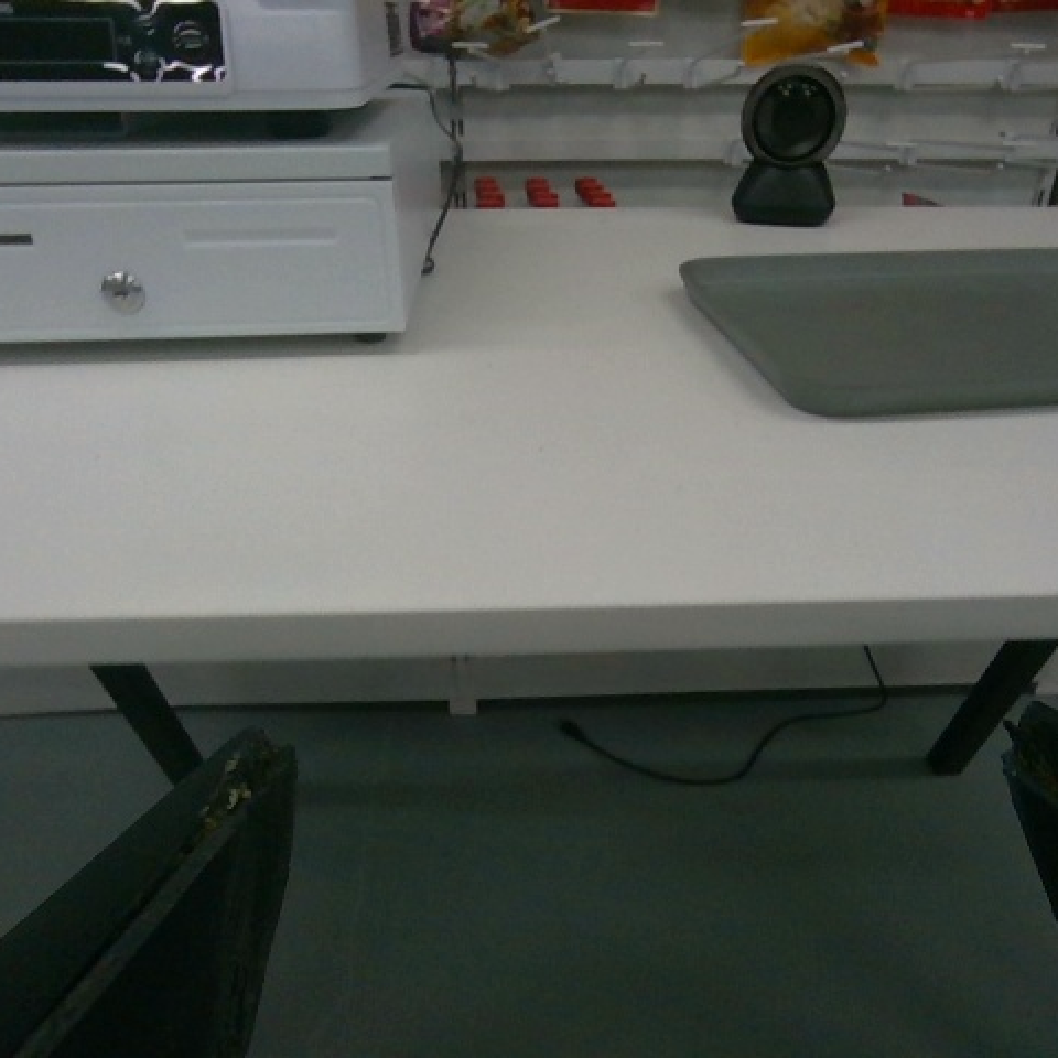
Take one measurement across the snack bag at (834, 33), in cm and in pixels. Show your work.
Real size ≈ 17.2 cm
Edges: (752, 33), (882, 33)
Size in the image = 882 - 752 = 130 px
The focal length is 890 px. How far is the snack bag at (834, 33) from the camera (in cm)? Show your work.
Distance = focal length · real size / size in the image = 890 · 17.2 / 130 = 117.8 cm
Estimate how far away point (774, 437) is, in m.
0.417
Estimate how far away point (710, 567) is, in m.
0.323
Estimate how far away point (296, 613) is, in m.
0.297
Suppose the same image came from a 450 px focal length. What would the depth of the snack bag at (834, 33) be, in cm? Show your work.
Distance = focal length · real size / size in the image = 450 · 17.2 / 130 = 59.5 cm
